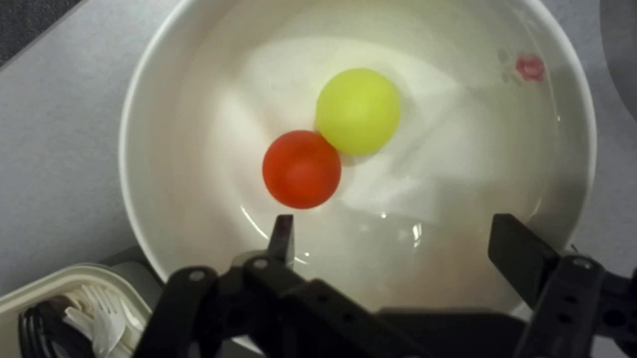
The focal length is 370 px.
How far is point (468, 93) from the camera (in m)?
0.169
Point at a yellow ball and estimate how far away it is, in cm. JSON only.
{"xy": [358, 112], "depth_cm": 16.9}
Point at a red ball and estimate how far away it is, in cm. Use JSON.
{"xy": [302, 169], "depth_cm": 17.3}
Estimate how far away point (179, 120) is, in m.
0.171
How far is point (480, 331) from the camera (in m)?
0.089
